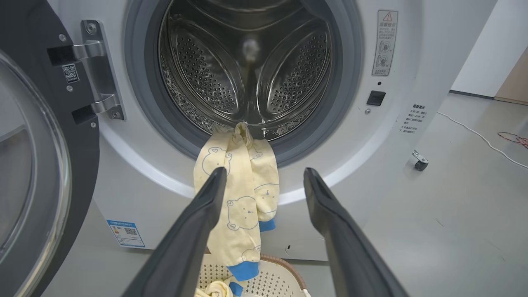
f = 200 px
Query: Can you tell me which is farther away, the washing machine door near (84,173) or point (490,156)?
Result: point (490,156)
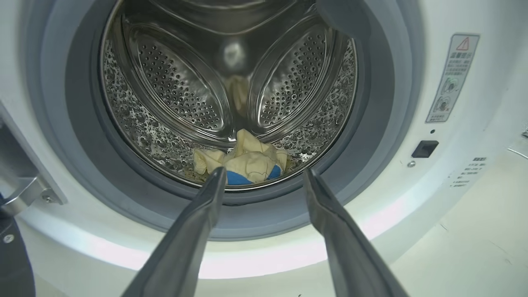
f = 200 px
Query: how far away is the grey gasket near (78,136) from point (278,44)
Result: Estimated: 42 centimeters.
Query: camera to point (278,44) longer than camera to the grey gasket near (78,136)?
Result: yes
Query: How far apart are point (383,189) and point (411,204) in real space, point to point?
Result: Roughly 4 centimeters.
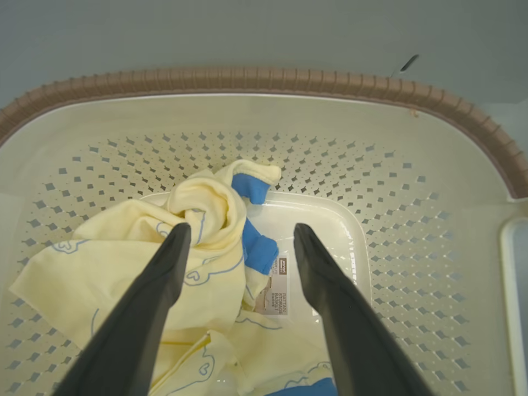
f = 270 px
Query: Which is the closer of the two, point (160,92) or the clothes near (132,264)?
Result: The closer one is point (160,92).
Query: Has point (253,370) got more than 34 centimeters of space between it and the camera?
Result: no
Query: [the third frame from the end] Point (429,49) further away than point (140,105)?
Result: no
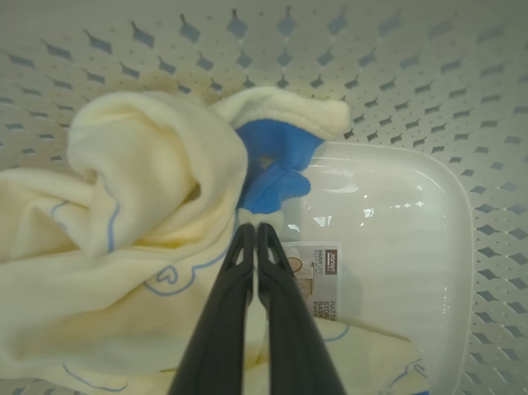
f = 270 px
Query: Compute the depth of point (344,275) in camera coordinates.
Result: About 17 centimeters from the camera.
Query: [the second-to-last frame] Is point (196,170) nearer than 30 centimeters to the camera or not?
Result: yes
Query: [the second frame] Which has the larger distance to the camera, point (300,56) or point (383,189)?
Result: Probably point (300,56).
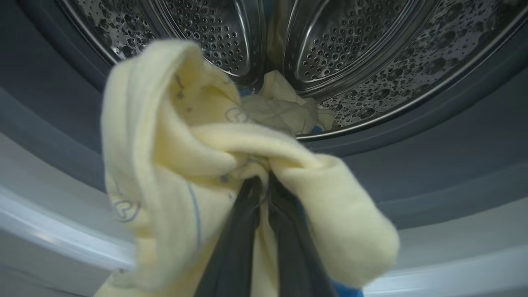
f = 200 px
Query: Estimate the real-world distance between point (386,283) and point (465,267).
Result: My estimate is 5 centimeters.
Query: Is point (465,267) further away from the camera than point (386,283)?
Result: no
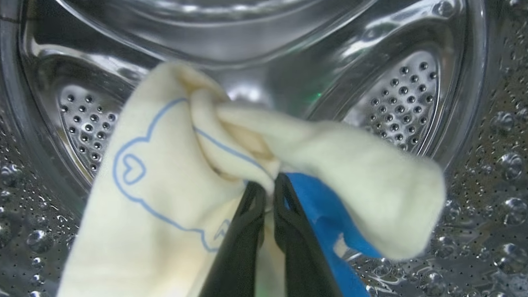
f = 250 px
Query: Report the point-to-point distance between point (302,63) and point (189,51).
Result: Best guess: 11 centimeters.
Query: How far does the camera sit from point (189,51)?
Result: It's roughly 23 centimeters from the lens.
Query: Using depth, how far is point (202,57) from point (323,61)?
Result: About 12 centimeters apart.
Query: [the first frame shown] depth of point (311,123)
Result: Roughly 35 centimeters.
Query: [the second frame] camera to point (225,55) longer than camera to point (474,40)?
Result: yes
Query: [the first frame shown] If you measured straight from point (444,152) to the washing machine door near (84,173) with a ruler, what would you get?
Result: Roughly 153 centimeters.
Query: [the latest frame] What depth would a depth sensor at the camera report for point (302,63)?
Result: That's 24 centimeters.
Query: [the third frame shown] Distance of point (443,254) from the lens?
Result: 18 centimeters, roughly.
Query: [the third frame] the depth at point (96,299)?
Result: Approximately 17 centimeters.
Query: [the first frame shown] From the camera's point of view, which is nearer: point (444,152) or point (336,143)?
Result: Closer: point (336,143)
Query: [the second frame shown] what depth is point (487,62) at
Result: About 16 centimeters from the camera.
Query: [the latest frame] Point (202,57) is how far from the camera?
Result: It's roughly 24 centimeters from the lens.
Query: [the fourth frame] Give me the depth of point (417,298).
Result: About 16 centimeters from the camera.
